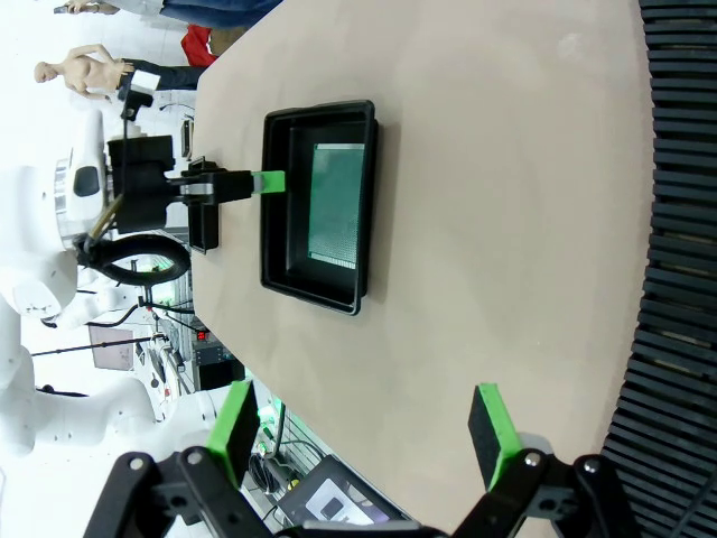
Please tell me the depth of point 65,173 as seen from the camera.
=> 26.4 cm
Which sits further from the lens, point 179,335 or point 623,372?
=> Point 179,335
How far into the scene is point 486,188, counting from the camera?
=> 26.5 cm
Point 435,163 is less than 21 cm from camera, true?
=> No
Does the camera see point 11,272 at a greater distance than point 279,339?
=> No
